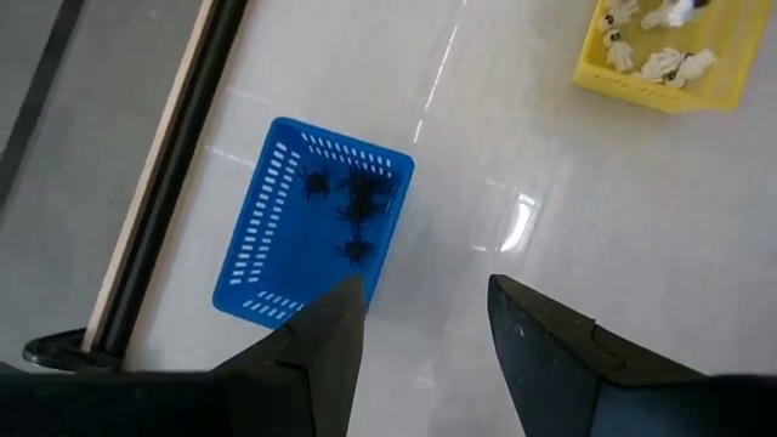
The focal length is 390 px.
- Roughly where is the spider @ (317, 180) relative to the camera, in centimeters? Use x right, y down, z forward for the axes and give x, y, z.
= (-6.5, -3.7, 34.4)
